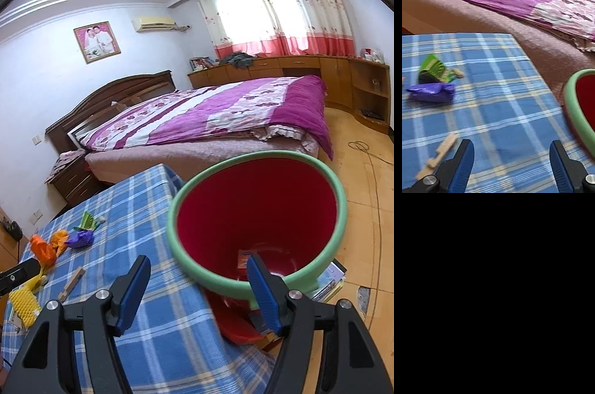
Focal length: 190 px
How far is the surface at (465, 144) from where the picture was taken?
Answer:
Its depth is about 109 mm.
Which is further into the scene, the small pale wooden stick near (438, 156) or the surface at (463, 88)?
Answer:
That would be the surface at (463, 88).
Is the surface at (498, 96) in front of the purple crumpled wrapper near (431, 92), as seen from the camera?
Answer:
no
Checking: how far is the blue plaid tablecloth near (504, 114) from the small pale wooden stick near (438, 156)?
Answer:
Best guess: 119 mm.
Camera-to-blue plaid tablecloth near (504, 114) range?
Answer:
Approximately 284 mm.
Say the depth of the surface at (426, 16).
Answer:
Maybe 953 mm.
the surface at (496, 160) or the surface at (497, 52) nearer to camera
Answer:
The surface at (496, 160), it seems.
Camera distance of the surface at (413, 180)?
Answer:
Approximately 188 mm.
